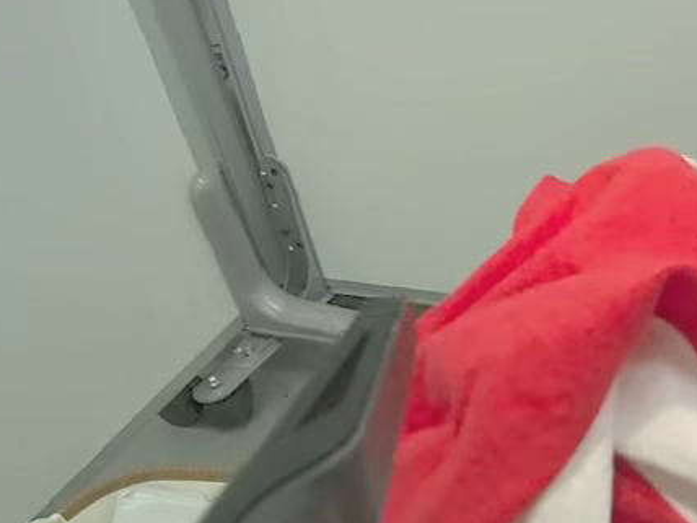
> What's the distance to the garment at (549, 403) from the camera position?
approx. 12.5 cm
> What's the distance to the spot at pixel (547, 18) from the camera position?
approx. 66.7 cm
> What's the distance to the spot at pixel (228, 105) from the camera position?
approx. 91.3 cm
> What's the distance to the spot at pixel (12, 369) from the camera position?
approx. 77.6 cm
